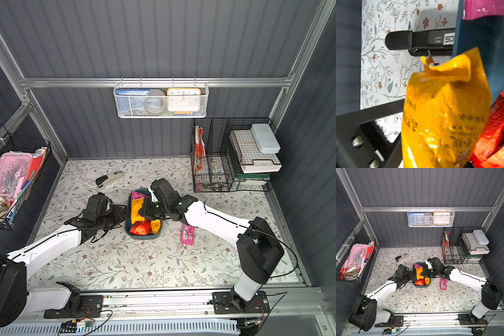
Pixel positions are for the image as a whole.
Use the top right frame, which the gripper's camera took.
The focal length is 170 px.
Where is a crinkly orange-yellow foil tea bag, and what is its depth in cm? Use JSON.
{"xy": [444, 125], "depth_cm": 7.1}
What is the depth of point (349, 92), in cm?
55.0
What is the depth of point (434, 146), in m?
0.07
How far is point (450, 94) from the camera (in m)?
0.07
